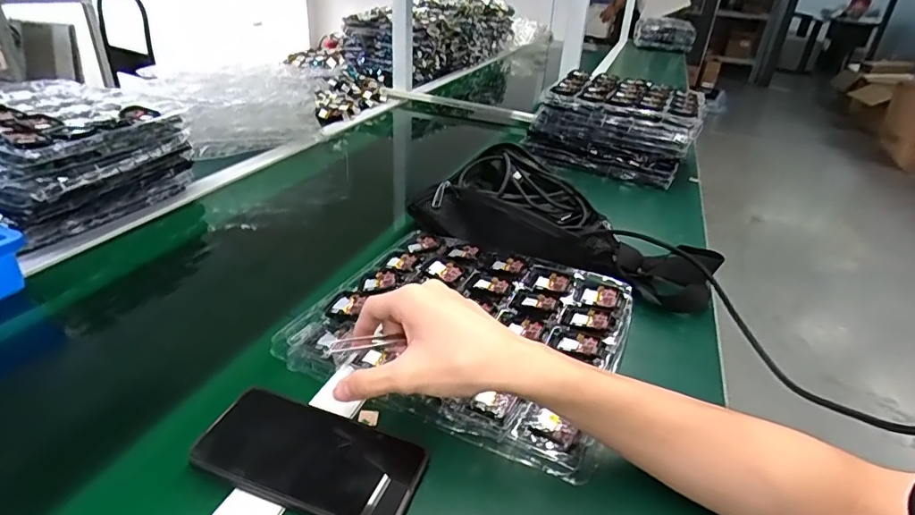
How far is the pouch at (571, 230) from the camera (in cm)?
64.5
